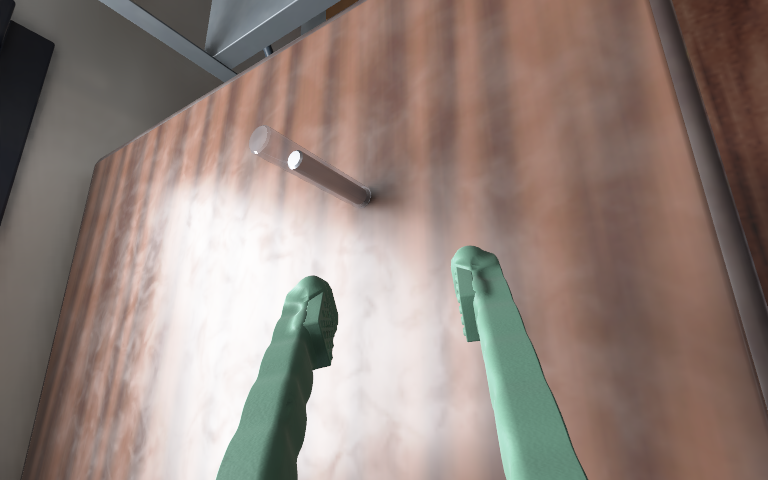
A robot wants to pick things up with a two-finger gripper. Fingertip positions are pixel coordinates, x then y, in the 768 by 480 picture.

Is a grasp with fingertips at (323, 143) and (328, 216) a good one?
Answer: Yes

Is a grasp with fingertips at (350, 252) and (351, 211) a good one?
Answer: No

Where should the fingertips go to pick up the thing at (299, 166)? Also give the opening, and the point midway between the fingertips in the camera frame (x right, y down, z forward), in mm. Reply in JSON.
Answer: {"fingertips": [[315, 200], [340, 155]], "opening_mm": 35, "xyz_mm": [-38, -42, 276]}

